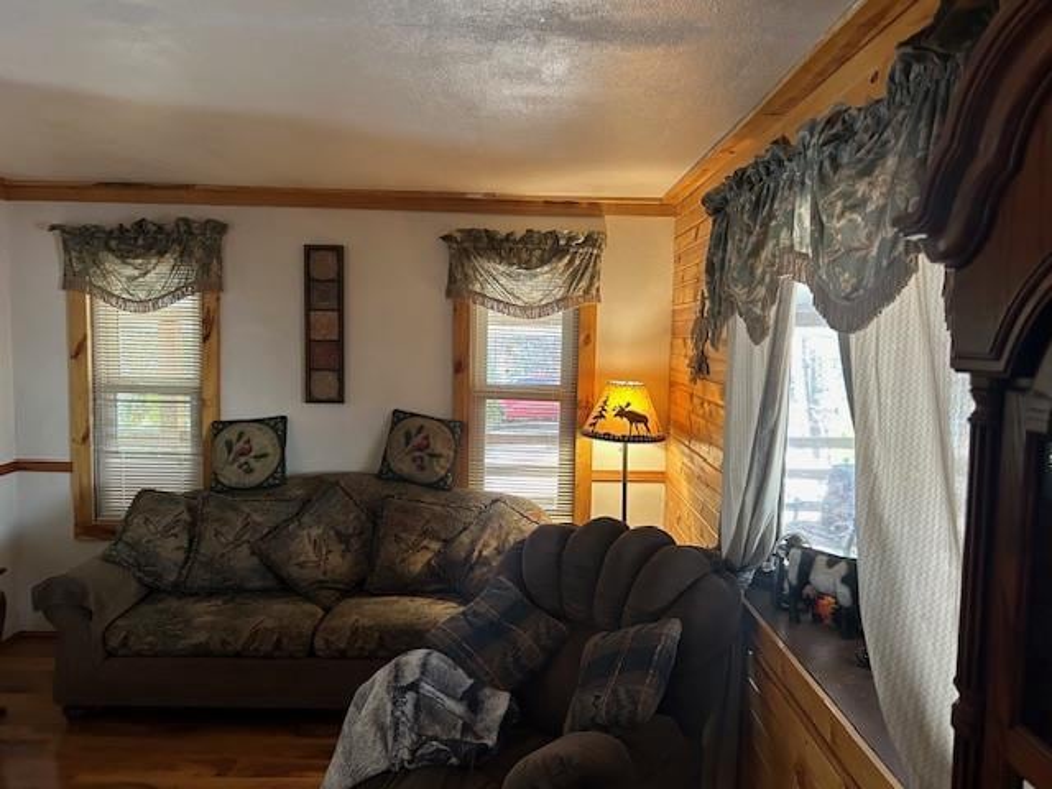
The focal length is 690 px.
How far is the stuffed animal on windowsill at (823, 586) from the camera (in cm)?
219.3
